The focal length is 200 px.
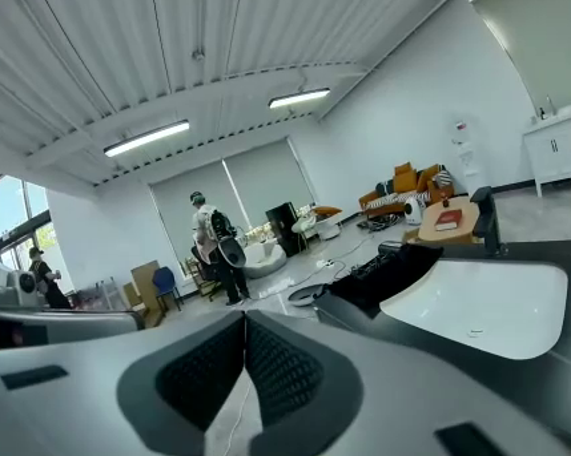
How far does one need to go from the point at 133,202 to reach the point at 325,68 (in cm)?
446.3

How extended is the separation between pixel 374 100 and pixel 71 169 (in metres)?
5.652

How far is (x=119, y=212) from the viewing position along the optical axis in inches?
127.96

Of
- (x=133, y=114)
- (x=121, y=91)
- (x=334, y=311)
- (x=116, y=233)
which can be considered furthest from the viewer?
(x=116, y=233)

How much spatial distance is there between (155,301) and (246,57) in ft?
14.564

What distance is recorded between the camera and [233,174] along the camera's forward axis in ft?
14.246

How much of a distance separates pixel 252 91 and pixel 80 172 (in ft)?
10.628

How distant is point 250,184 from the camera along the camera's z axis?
4.488m

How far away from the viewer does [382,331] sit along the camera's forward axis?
0.442 meters

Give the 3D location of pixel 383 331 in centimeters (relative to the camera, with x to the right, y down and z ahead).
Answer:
(23.6, 24.2, 44.0)

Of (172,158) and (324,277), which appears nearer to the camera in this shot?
(324,277)

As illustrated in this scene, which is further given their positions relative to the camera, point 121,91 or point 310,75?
point 310,75

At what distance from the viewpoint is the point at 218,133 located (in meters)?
3.754

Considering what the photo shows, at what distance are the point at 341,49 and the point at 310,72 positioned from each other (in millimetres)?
627

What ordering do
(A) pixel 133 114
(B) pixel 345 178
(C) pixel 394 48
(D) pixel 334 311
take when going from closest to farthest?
(D) pixel 334 311 → (A) pixel 133 114 → (C) pixel 394 48 → (B) pixel 345 178

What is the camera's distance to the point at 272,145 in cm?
469.3

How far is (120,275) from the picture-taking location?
126.07 inches

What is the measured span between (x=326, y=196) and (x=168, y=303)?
4.279 metres

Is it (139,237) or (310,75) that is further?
(139,237)

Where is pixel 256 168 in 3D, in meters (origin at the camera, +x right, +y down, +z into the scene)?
(-0.665, -1.410, 4.541)

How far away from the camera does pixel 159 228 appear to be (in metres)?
3.612

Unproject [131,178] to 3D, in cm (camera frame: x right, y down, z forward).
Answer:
(-322.4, -102.0, 336.1)

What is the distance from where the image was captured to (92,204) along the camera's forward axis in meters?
2.979
